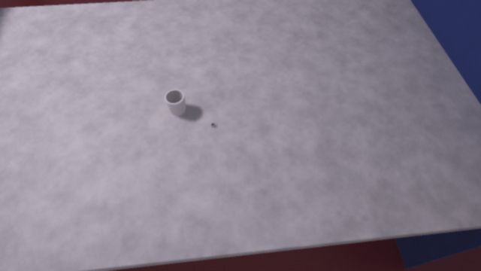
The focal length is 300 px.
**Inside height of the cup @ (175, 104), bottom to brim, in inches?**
2.4

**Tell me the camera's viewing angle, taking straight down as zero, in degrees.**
32

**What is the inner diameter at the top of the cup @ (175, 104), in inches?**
1.9

